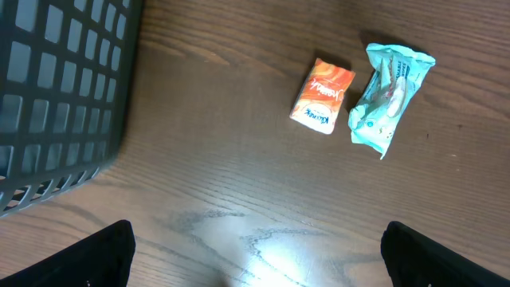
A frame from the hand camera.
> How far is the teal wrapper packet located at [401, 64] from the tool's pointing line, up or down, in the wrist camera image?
2.8 centimetres up
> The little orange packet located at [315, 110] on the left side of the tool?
no
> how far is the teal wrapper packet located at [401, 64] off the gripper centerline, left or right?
15.2 centimetres right
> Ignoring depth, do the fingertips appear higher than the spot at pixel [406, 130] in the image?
no
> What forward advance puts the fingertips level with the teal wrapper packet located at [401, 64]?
20.9 centimetres
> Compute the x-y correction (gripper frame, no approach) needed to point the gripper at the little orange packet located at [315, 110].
6.5 centimetres right and 2.0 centimetres down
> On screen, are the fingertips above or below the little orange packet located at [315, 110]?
below
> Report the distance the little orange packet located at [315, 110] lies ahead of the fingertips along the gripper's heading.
20.3 centimetres
